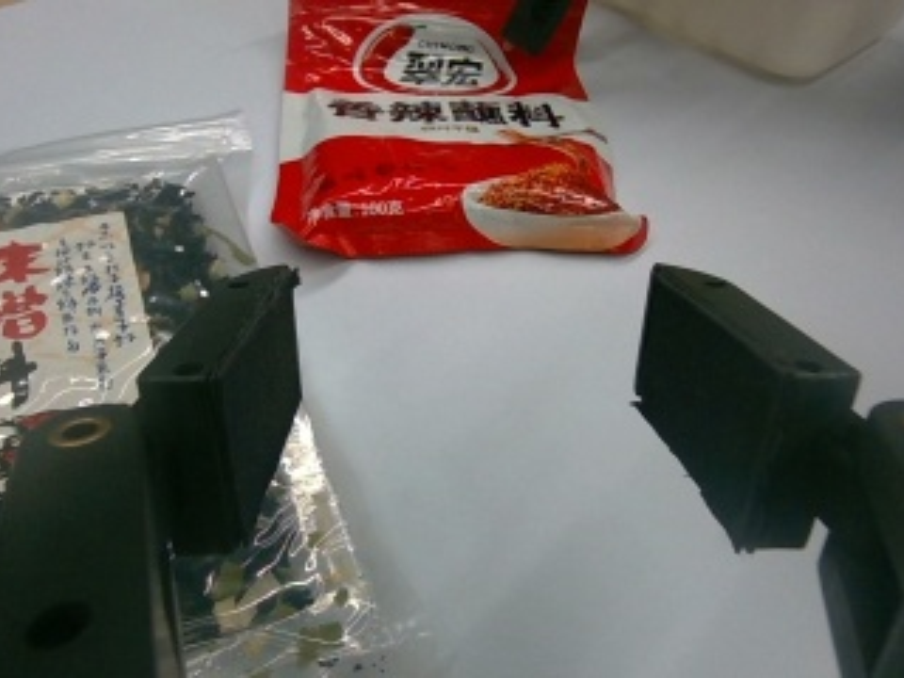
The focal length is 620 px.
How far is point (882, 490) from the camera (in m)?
0.065
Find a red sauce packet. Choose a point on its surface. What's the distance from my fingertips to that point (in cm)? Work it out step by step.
Where the fingertips would meet: at (459, 312), depth ≈ 10.8 cm
Red sauce packet: at (442, 148), depth ≈ 25.7 cm
Forward = object depth − fingertip depth = 25.7 − 10.8 = 14.9 cm
Right of the fingertips ≈ -0.1 cm
Down from the fingertips ≈ -7.6 cm
Distance = √(forward² + right² + down²) = √(14.9² + (-0.1)² + (-7.6)²) = 16.7 cm
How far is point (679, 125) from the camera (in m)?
0.313
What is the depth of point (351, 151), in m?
0.250
